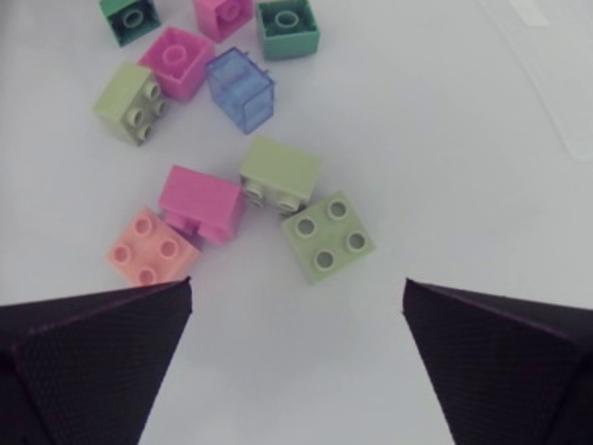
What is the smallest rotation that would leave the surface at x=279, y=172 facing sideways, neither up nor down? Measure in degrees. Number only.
81
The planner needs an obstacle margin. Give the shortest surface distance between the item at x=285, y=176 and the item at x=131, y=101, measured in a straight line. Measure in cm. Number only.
5.6
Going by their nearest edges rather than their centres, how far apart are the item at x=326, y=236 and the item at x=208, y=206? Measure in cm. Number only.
1.8
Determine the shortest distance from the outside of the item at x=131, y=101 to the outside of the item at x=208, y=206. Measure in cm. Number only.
3.6
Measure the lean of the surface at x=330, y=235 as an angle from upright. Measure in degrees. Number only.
88
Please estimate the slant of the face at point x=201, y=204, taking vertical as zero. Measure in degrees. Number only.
88
